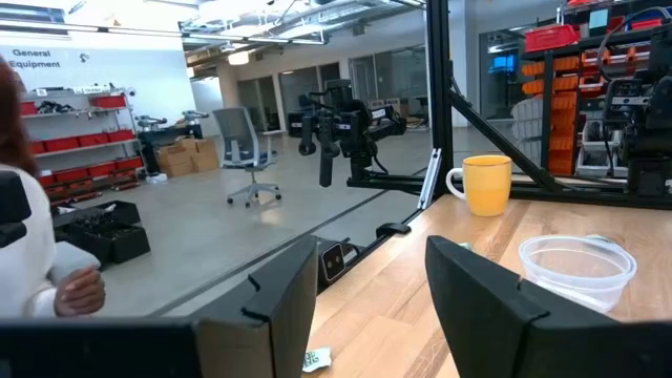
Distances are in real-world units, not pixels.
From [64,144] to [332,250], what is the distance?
5233mm

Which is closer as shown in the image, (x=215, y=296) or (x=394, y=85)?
(x=215, y=296)

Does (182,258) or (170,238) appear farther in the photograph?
(170,238)

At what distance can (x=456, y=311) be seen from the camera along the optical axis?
0.278 ft

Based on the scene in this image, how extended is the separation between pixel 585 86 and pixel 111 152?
5.373 metres

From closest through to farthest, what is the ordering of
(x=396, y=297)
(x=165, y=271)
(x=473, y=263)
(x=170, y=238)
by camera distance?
(x=473, y=263)
(x=396, y=297)
(x=165, y=271)
(x=170, y=238)

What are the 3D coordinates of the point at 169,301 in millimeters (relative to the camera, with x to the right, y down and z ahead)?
(-1006, 663, 2019)

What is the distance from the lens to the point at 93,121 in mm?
4555

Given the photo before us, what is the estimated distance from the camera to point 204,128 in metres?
5.450

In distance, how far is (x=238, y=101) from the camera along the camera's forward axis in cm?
553.1

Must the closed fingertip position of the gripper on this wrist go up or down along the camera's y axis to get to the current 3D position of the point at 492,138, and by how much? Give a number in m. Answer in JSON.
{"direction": "up", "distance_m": 0.129}

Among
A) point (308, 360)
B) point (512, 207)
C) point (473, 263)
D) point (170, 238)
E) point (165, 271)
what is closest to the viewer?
point (473, 263)

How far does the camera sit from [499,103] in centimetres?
483.3

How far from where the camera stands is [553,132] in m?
2.369

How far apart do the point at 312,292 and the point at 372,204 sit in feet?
10.625

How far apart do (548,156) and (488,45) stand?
9.691 ft

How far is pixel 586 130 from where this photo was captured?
2.148 m

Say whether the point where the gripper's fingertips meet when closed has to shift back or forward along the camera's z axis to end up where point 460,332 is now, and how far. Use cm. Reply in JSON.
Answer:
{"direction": "back", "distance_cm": 2.7}

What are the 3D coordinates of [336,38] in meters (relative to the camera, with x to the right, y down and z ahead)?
(-0.016, -2.372, 5.251)

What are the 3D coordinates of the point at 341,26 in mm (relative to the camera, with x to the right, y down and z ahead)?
(65, -2527, 5197)

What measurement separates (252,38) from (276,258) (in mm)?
5779

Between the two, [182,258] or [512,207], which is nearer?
[512,207]

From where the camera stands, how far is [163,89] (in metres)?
5.115

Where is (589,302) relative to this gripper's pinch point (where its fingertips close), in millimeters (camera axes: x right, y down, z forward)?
(239, 92, 223)

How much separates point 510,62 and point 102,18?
221.51 inches

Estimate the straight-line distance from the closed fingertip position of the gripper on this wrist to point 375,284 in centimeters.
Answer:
37.0

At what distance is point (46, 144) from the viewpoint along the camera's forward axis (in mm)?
4202
